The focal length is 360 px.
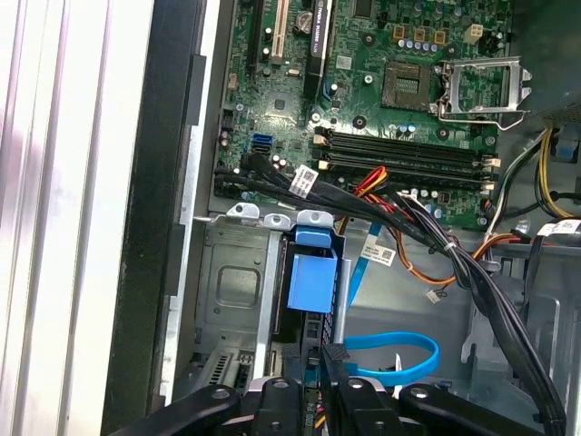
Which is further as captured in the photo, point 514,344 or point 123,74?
point 123,74

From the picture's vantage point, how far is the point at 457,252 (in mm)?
249

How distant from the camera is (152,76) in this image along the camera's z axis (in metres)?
0.15

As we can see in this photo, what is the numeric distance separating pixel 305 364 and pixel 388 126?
22.8cm

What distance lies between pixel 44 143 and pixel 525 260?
1.364 ft

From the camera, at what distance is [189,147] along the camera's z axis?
0.525 ft

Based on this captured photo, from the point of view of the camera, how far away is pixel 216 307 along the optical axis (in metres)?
0.32

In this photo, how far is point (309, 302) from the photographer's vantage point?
0.17m

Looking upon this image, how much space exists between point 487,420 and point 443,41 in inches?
12.52

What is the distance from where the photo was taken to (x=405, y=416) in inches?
4.31

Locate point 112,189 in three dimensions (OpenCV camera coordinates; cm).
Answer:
(-16.1, -3.0, 32.7)

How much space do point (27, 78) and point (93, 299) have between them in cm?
21.0

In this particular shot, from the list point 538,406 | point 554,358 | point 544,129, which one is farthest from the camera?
point 544,129

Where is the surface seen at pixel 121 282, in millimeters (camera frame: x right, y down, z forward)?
(-71, 26, 153)

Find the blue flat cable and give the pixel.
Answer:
(434, 351)

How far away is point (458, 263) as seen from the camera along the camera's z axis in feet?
0.81

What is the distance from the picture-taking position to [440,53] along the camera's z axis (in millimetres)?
320
